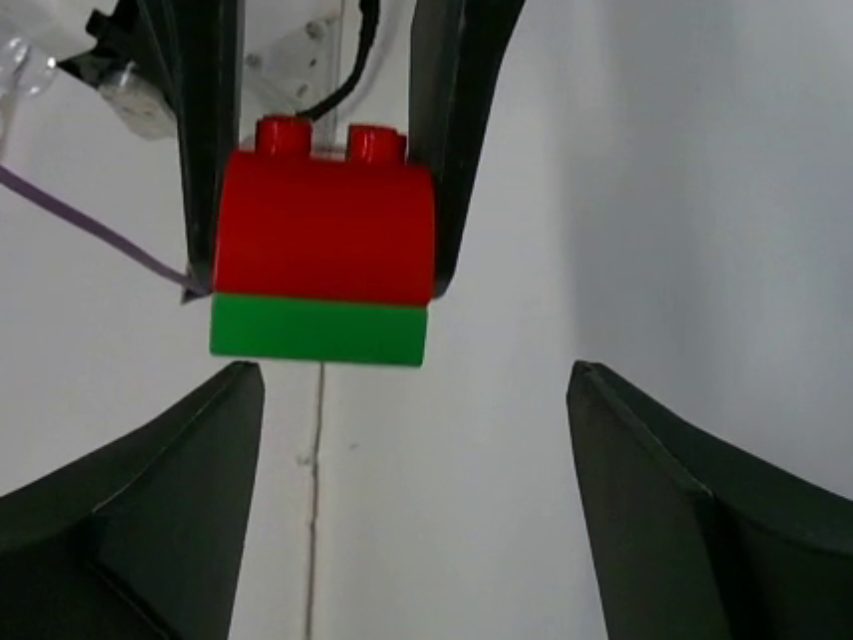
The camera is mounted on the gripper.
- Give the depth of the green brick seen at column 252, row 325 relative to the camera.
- 11.4 centimeters
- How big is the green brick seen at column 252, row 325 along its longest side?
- 3.1 centimeters
